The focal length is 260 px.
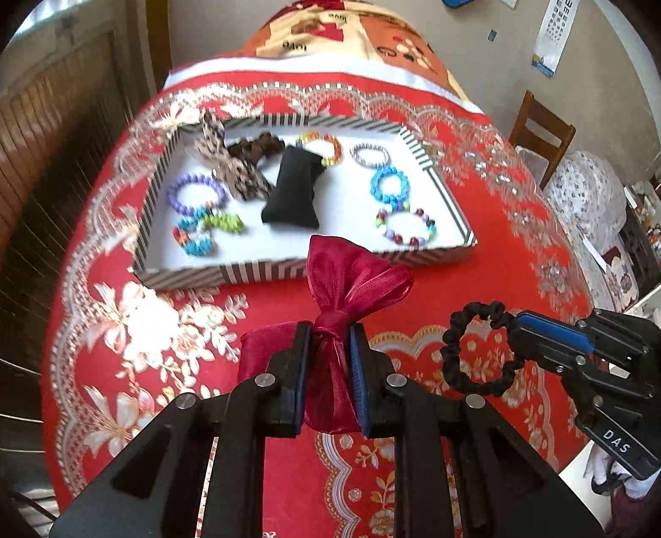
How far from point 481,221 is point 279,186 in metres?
0.280

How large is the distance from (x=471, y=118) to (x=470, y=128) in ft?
0.156

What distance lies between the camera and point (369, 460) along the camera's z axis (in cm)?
16.5

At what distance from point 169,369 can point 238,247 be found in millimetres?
128

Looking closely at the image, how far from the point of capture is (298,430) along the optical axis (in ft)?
0.221

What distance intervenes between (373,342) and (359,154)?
0.828ft

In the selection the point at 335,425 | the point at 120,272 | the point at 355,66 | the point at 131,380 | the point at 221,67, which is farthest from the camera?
the point at 355,66

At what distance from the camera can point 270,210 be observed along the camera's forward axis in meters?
0.231

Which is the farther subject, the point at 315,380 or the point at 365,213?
the point at 365,213

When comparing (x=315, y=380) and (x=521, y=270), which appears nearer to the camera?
(x=315, y=380)

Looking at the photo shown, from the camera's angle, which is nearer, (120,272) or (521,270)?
(120,272)

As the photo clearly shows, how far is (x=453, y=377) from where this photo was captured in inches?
5.91

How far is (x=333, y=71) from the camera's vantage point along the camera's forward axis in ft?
1.254

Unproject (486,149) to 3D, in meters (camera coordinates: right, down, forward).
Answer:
(0.338, -0.260, 0.449)

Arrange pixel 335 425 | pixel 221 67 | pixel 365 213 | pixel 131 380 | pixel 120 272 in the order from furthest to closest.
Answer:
pixel 221 67 → pixel 365 213 → pixel 120 272 → pixel 131 380 → pixel 335 425

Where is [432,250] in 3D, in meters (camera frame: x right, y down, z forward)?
(0.095, -0.018, 0.231)

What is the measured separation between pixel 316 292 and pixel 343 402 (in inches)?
2.16

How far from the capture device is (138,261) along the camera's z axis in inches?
6.83

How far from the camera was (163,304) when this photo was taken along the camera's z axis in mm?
196

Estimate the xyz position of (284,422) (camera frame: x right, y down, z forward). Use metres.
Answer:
(-0.014, 0.045, 0.067)

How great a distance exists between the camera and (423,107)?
0.425 metres

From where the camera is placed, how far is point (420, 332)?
22.7 centimetres

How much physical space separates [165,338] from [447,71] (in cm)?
84.4
